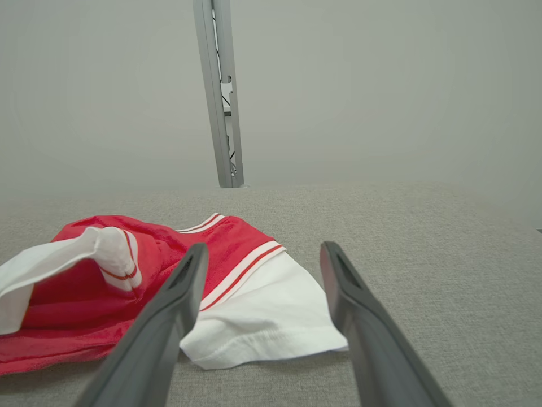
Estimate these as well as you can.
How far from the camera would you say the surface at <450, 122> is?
70.1 cm
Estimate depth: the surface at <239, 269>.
24.0 cm
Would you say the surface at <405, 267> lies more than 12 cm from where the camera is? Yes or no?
yes
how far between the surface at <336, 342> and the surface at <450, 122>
72.3 cm
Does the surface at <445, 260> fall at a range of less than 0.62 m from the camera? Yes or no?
yes
